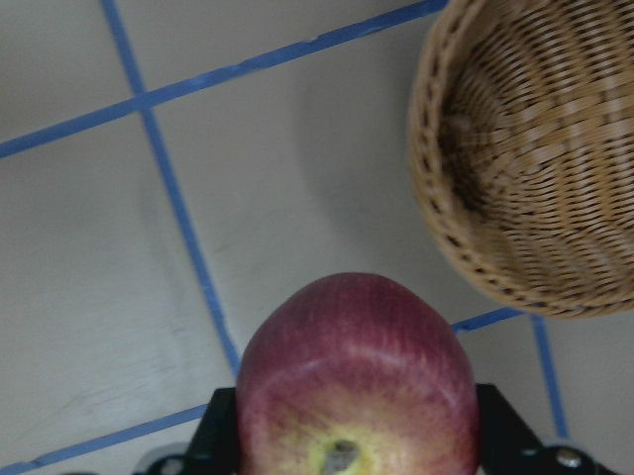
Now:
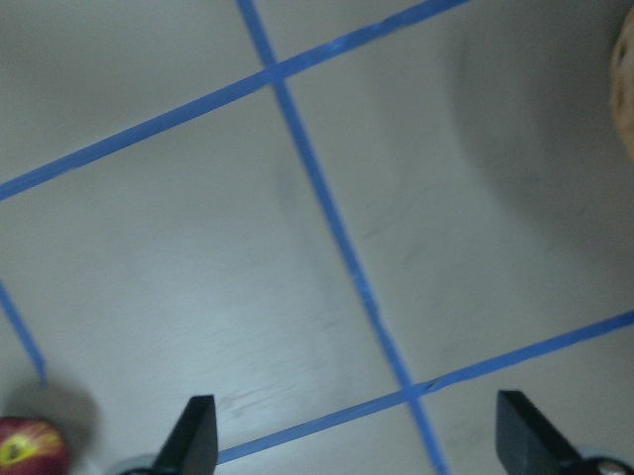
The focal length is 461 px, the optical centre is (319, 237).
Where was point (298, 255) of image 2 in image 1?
[154, 265]
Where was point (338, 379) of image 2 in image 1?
[184, 382]
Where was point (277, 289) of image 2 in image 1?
[133, 294]
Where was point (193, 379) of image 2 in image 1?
[50, 377]
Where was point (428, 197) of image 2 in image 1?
[273, 222]
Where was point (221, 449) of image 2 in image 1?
[71, 444]
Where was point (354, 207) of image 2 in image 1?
[207, 225]
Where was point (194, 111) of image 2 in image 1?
[67, 126]
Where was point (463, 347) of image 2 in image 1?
hidden
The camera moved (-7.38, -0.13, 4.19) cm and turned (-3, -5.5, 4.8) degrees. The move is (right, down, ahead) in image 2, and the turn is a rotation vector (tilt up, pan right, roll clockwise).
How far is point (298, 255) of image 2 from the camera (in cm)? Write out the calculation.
Same point in image 1: (154, 265)
Lens distortion: small
With the camera's turn undone = (154, 265) rotated by (3, 5.5, -4.8) degrees = (205, 252)
Parallax in x = 205 - 298 = -93 px
Pixels from centre = 205 - 319 = -114 px
Depth = (focal length × move right - pixels from centre × move ahead) / parallax = (461 × (-7.38) - (-114) × 4.19) / (-93) = (-3402.18 - (-477.66)) / (-93) = -2924.52 / (-93) = 31.4 cm
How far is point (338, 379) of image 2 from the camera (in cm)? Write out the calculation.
Same point in image 1: (184, 382)
Lens distortion: small
With the camera's turn undone = (184, 382) rotated by (3, 5.5, -4.8) degrees = (244, 362)
Parallax in x = 244 - 338 = -94 px
Pixels from centre = 244 - 319 = -75 px
Depth = (focal length × move right - pixels from centre × move ahead) / parallax = (461 × (-7.38) - (-75) × 4.19) / (-94) = (-3402.18 - (-314.25)) / (-94) = -3087.93 / (-94) = 32.9 cm
